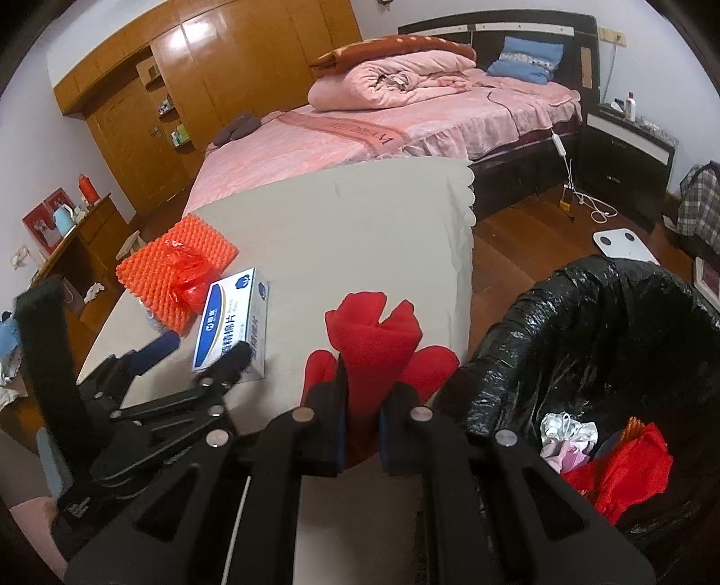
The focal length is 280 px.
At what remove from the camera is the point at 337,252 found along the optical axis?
11.00 inches

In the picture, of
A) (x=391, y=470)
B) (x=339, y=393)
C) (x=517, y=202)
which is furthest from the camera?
(x=517, y=202)

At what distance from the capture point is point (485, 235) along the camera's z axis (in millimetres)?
961

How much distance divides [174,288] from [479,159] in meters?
1.001

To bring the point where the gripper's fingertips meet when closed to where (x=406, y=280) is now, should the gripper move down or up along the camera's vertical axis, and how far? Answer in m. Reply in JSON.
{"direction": "up", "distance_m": 0.049}

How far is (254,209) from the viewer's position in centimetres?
40.3

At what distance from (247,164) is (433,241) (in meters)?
0.862

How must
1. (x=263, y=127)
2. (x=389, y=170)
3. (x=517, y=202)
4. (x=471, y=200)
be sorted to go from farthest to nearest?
(x=263, y=127)
(x=517, y=202)
(x=389, y=170)
(x=471, y=200)

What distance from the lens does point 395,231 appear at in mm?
281

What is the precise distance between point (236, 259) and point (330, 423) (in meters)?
0.301

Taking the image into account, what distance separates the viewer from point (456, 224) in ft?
0.950

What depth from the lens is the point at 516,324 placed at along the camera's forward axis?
0.139 m

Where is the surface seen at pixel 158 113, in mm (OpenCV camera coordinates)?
(-2364, -2113, 2007)

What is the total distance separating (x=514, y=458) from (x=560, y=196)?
1.421 meters

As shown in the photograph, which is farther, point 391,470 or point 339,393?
point 339,393

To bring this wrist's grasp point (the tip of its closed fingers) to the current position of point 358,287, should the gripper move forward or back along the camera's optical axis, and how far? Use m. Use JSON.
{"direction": "forward", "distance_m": 0.111}

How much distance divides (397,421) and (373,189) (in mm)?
323

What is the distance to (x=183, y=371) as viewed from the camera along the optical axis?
226 millimetres

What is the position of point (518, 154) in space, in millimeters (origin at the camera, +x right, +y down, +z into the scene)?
(637, -569, 877)

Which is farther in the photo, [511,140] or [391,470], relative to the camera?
[511,140]

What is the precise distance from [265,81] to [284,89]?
0.810 ft

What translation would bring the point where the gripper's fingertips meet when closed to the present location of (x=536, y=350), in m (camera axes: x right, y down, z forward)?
(0.103, -0.003, 0.008)

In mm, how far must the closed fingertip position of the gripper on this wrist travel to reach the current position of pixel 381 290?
111

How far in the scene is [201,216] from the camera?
18.49 inches

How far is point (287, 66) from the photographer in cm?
221.4

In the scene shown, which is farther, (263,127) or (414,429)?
(263,127)

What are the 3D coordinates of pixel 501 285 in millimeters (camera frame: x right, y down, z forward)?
(447, -32, 801)
